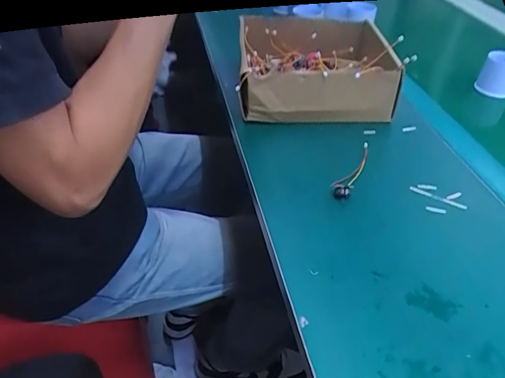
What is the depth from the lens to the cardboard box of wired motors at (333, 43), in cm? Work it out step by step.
Edge pixels: (239, 69), (403, 71)
True span across the view ≈ 22.0 cm
Span in pixels = sqrt((403 - 239)^2 + (71 - 69)^2) = 164 px
Focal length ≈ 440 px
Distance = focal length * true span / span in pixels = 440 * 22.0 / 164 = 59.0 cm
